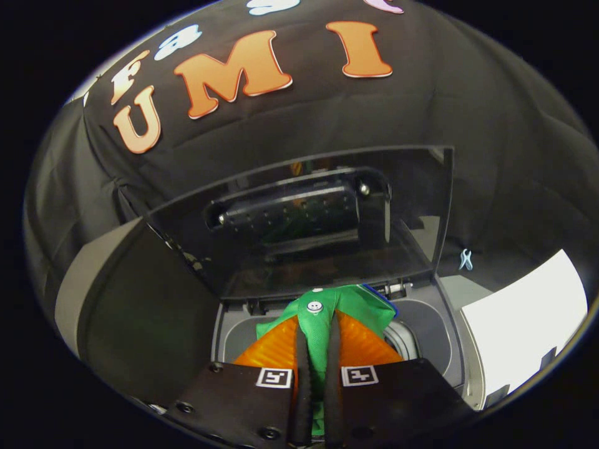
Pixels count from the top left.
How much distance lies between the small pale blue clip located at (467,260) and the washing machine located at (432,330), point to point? 91.4 centimetres
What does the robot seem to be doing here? It seems to be loading or unloading a green cloth item at a top-opening washing machine.
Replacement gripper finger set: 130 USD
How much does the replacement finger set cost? 130 USD
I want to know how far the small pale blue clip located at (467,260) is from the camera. 80.5 centimetres
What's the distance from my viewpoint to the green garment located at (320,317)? 11.6 centimetres
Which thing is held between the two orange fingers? The green cloth item
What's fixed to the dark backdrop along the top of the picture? Large colored letters
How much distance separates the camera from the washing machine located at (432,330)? 22.8 centimetres
